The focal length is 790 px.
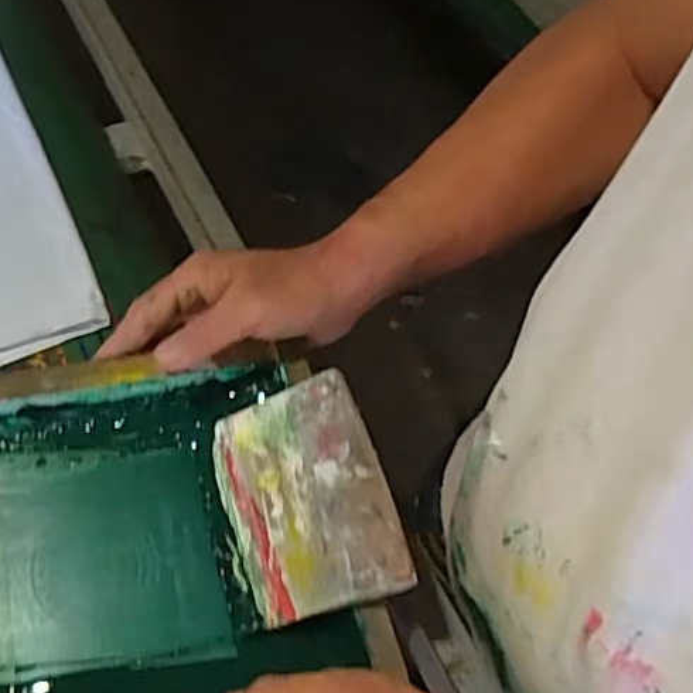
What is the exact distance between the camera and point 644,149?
1.105ft

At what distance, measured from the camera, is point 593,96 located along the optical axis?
1.540 feet

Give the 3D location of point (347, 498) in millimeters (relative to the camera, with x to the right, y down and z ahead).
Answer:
(-3, 84, 435)

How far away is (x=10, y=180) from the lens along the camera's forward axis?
0.62 meters

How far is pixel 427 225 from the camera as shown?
0.49 m

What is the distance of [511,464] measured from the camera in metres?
0.41

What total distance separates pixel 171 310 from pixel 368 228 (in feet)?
0.42

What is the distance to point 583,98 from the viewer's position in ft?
1.54

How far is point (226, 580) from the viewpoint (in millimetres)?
460

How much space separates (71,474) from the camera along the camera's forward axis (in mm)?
469

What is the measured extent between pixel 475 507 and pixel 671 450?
144 millimetres

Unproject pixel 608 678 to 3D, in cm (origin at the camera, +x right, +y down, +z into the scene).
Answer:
(10.9, 14.4, 36.1)

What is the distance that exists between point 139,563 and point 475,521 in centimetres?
19.6

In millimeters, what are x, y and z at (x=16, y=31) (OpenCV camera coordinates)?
(-309, -292, 700)

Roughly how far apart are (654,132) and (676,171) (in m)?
0.02

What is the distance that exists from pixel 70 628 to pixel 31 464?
0.10m

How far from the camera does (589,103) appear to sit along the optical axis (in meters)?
0.47
